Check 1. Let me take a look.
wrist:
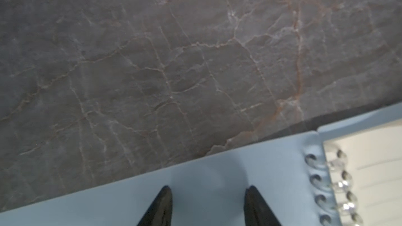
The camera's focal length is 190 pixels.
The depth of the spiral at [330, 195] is 0.096 metres.
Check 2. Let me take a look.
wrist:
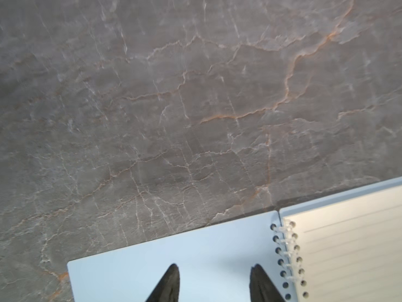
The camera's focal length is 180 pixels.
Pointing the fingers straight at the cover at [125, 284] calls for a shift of 0.077 metres left and 0.065 metres down.
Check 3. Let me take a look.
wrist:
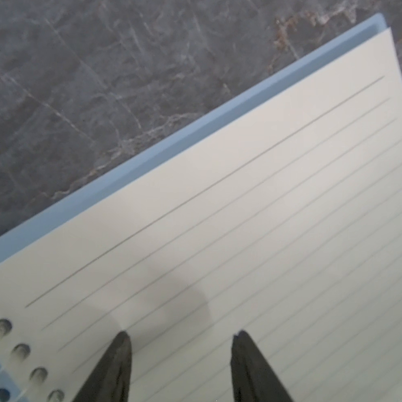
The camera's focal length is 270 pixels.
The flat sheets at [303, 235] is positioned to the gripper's right.
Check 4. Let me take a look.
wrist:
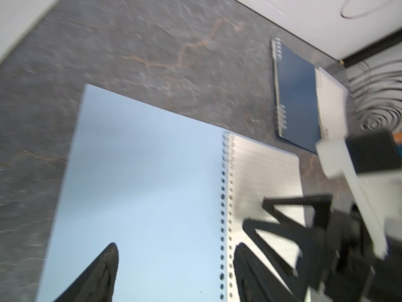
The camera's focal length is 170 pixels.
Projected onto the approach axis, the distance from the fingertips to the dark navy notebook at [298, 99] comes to 0.308 metres.
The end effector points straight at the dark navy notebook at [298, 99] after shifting 0.259 metres right and 0.020 metres up.
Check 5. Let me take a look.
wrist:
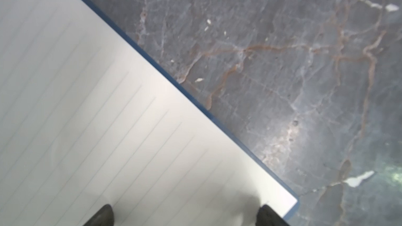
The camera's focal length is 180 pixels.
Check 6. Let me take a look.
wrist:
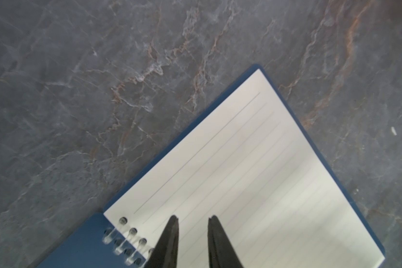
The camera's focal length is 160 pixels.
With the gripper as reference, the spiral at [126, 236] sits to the left.
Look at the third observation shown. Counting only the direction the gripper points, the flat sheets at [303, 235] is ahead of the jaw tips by 0.030 metres.
